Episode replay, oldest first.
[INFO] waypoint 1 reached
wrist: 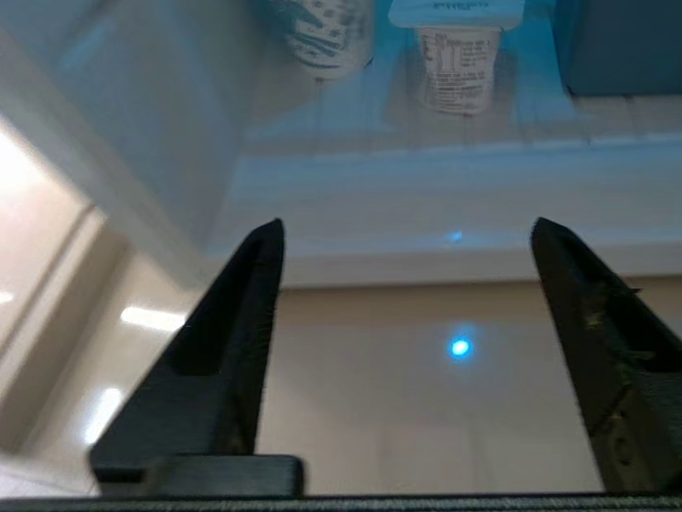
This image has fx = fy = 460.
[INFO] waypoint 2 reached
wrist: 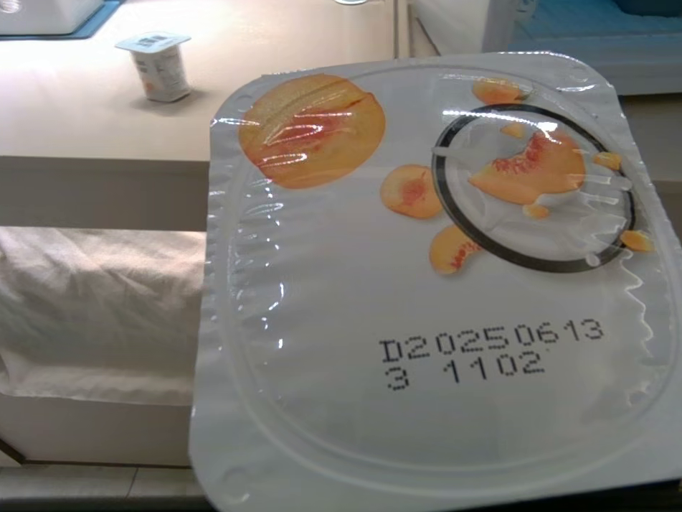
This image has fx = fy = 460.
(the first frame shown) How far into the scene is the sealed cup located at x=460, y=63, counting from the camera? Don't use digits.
Twenty-four centimetres
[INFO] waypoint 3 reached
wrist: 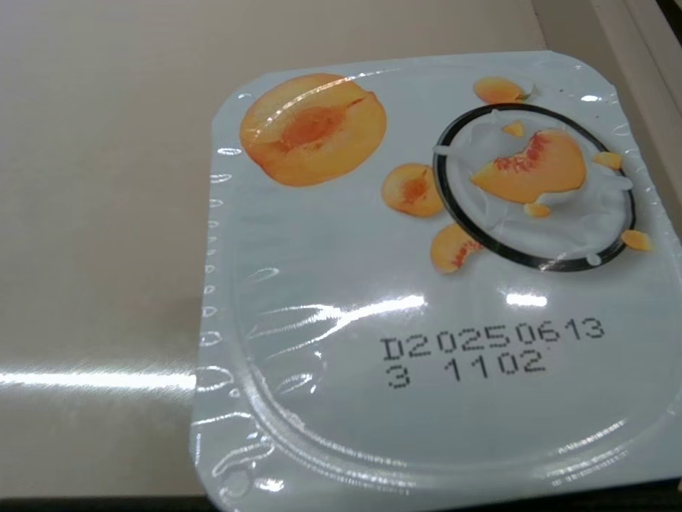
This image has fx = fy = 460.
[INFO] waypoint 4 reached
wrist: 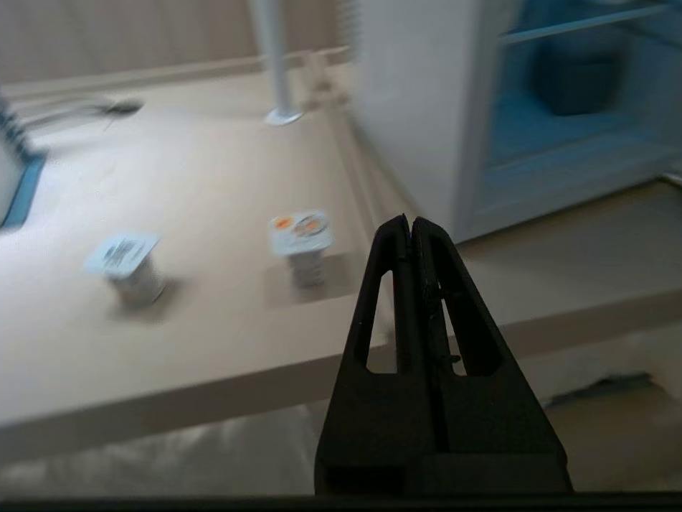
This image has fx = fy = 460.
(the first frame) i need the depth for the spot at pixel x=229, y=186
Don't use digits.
Twenty-seven centimetres
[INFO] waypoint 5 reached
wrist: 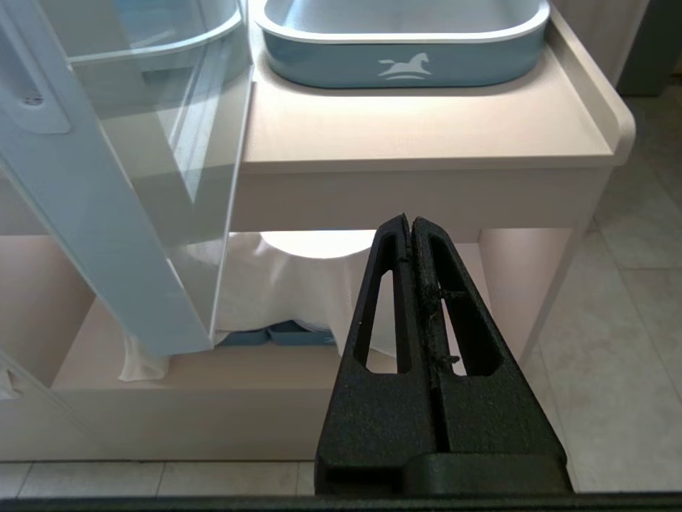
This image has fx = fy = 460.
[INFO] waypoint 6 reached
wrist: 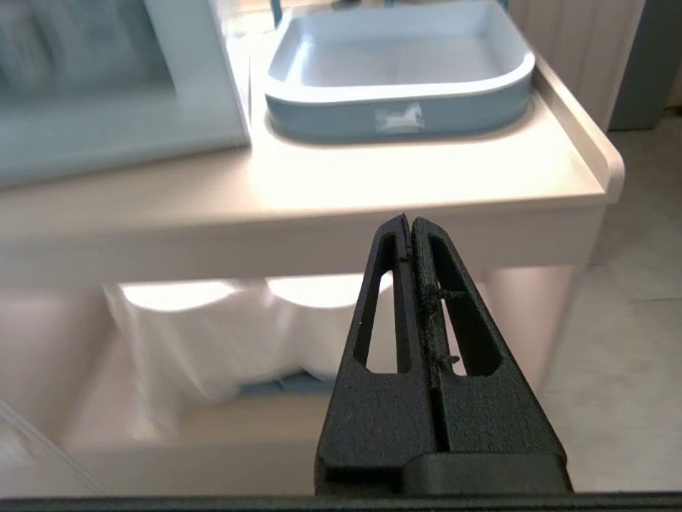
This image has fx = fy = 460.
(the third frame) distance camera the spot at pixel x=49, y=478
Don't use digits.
Ten centimetres
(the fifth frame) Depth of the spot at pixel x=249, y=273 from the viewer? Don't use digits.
Seventy-five centimetres
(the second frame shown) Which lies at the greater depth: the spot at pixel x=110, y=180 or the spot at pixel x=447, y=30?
The spot at pixel x=447, y=30
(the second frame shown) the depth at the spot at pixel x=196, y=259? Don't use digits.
Eighty-one centimetres
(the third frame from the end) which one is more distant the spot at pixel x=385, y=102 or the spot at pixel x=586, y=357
The spot at pixel x=586, y=357
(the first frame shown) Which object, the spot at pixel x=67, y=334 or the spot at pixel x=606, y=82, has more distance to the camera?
The spot at pixel x=67, y=334
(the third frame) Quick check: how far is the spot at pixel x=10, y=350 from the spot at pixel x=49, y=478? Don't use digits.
Three centimetres
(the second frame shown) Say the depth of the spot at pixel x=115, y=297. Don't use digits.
Eighty-two centimetres
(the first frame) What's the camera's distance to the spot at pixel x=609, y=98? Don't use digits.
Twenty-five centimetres
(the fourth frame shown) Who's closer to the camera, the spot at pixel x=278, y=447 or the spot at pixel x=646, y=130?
The spot at pixel x=646, y=130
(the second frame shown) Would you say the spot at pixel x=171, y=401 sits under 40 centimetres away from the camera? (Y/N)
N
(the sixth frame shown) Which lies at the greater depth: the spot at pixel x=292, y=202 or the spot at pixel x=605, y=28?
The spot at pixel x=605, y=28
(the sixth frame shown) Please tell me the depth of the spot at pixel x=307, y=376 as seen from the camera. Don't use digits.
Eighty-six centimetres
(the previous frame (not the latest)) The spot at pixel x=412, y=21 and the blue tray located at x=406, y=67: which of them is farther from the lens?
The spot at pixel x=412, y=21
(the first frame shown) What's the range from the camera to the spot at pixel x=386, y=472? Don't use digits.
Twenty-three centimetres
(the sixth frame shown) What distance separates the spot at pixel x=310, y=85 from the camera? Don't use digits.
Sixty-eight centimetres
